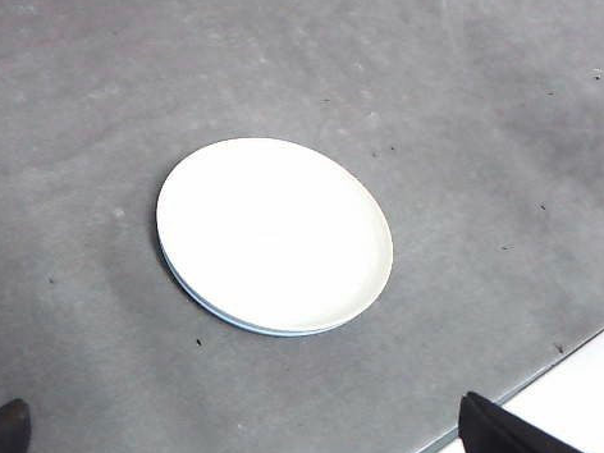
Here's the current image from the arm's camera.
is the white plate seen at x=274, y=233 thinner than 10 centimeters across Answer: No
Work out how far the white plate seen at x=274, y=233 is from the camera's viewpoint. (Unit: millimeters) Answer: 510 millimeters
